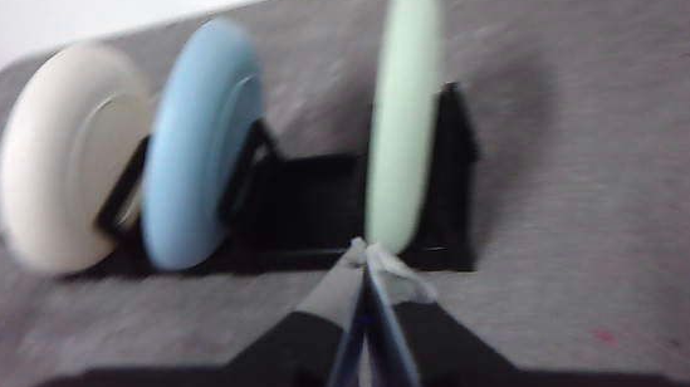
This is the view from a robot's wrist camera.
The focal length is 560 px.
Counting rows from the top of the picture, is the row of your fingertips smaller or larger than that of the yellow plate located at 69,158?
The row number is larger for the fingertips.
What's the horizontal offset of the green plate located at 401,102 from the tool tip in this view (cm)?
1.9 centimetres right, roughly.
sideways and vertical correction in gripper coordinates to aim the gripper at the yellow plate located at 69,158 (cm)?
Move the gripper 22.7 centimetres left and 9.1 centimetres down.
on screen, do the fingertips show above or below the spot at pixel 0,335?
In the frame, the fingertips are above the spot at pixel 0,335.
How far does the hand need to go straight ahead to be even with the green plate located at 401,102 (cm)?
Estimated 17.2 centimetres.
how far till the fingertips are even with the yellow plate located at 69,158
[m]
That'd be 0.290 metres.
